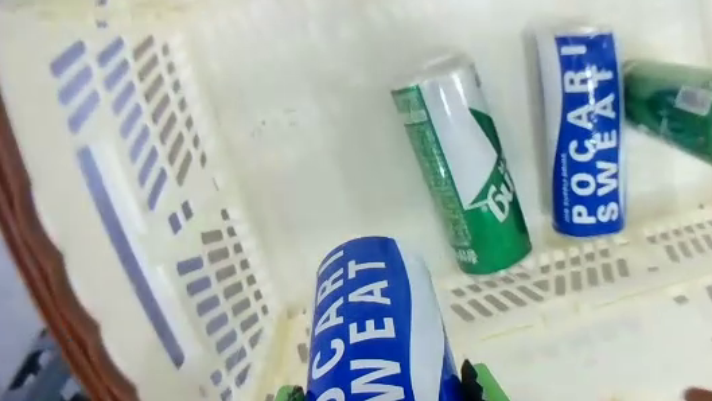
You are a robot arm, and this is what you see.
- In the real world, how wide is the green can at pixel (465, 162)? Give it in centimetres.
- 5.0 cm.
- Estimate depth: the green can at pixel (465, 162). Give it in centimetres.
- 27.3 cm.
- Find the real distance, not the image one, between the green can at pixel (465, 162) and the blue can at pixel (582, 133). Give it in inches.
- 2.9 in.
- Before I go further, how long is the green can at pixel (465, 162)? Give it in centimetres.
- 13.0 cm.
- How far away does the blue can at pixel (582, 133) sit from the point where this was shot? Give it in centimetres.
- 27.1 cm.
